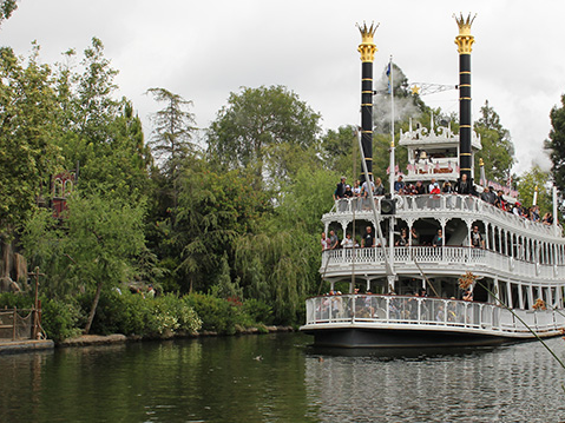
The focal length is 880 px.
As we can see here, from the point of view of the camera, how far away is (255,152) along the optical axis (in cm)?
7216

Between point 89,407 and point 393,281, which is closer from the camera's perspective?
point 89,407

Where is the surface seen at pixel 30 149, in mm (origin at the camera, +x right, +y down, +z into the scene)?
(-7969, -1974, 27994)

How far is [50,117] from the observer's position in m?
29.4

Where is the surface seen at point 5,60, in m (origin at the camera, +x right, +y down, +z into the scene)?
(-9.06, -4.94, 28.99)

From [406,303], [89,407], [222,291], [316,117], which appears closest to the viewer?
[89,407]

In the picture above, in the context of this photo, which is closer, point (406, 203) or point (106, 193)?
point (406, 203)

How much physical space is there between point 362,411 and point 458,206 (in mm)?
16522

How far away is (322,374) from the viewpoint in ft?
70.9

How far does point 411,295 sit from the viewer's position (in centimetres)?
2893

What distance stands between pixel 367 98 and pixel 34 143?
1761 cm

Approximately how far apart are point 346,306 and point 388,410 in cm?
1249

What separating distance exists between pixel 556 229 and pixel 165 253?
65.6ft

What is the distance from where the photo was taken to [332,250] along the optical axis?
103 ft

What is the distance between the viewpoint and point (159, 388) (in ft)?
61.9

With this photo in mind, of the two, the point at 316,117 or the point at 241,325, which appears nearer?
the point at 241,325

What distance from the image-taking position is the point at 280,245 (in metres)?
42.3

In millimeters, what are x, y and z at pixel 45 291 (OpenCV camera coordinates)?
(-8847, 2994, 33084)

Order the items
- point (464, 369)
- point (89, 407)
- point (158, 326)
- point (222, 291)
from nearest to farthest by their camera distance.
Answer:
1. point (89, 407)
2. point (464, 369)
3. point (158, 326)
4. point (222, 291)

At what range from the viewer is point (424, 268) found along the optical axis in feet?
98.4

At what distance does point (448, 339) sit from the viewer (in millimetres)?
28855

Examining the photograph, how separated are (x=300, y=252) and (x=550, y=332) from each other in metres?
12.2

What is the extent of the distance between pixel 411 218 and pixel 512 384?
476 inches
